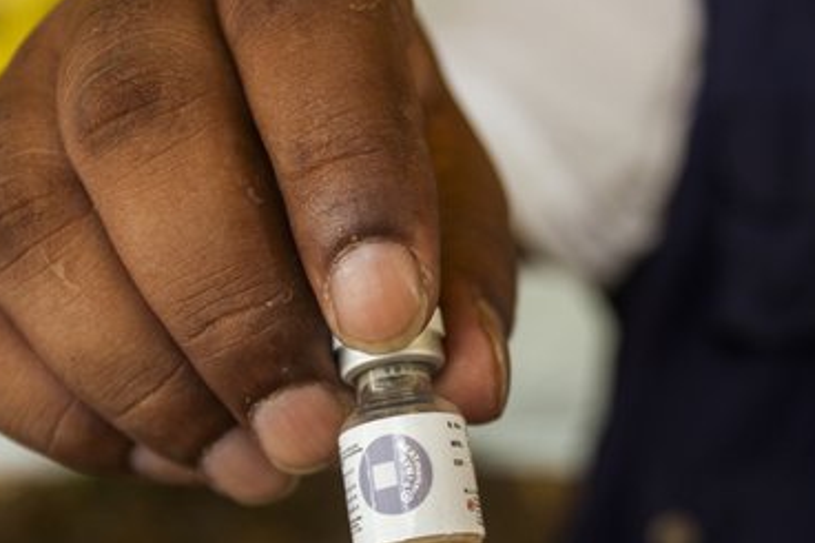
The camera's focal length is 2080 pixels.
Give me the range from the camera to the vial cap. No need to be exact. Answer in a sentence.
Answer: Seen from the camera, the vial cap lies at a depth of 26 centimeters.
What's the camera depth reading for the small glass vial? No need to be exact. Answer in a sentence.
Answer: The camera is separated from the small glass vial by 25 centimeters.
